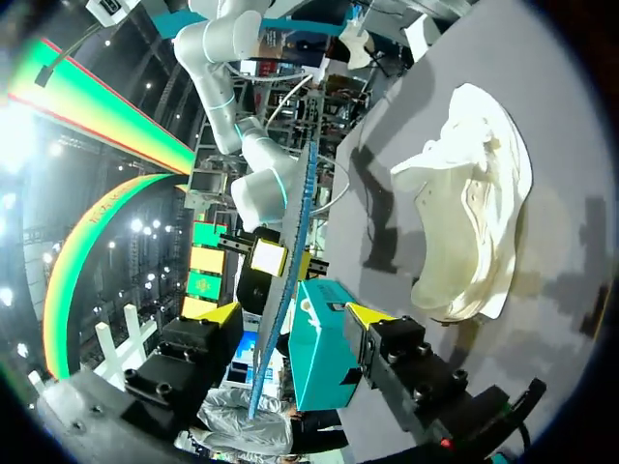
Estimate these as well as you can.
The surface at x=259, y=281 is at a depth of 9.6 in.
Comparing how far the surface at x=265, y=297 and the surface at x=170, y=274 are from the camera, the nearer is the surface at x=265, y=297.
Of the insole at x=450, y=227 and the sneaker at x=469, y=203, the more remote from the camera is the insole.
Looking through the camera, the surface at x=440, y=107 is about 10.2 in away.
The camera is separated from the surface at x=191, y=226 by 273.5 in.
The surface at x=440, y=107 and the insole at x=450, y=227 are 9.8 in apart.
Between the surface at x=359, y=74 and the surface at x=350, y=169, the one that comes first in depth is the surface at x=350, y=169.
